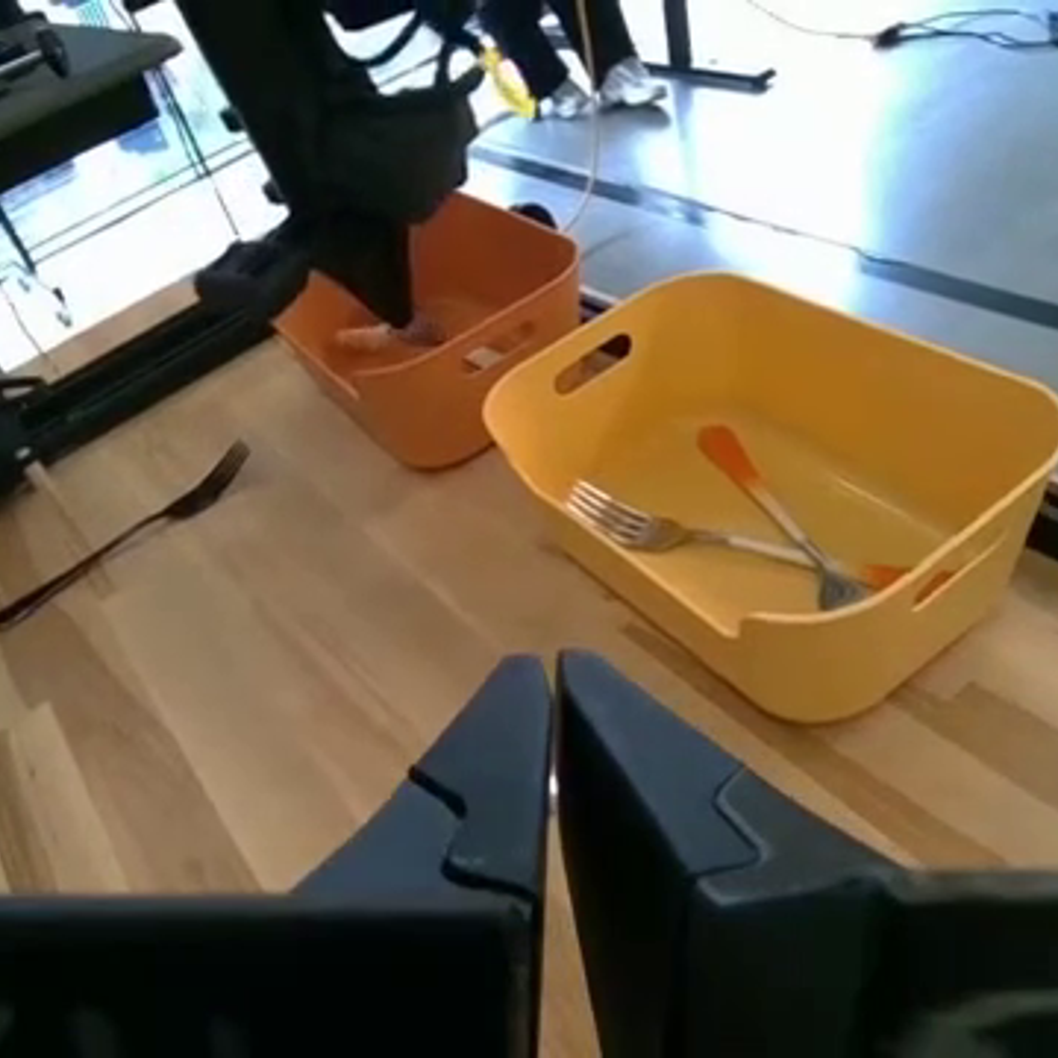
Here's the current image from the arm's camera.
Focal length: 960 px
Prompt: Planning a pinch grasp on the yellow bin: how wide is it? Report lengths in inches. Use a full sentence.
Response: The real-world width of the yellow bin is close to 6.0 inches.

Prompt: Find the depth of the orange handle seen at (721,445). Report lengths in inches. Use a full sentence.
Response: Seen from the camera, the orange handle seen at (721,445) lies at a depth of 18.3 inches.

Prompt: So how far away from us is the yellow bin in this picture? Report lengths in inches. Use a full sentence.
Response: In this image, the depth of the yellow bin is roughly 15.4 inches.

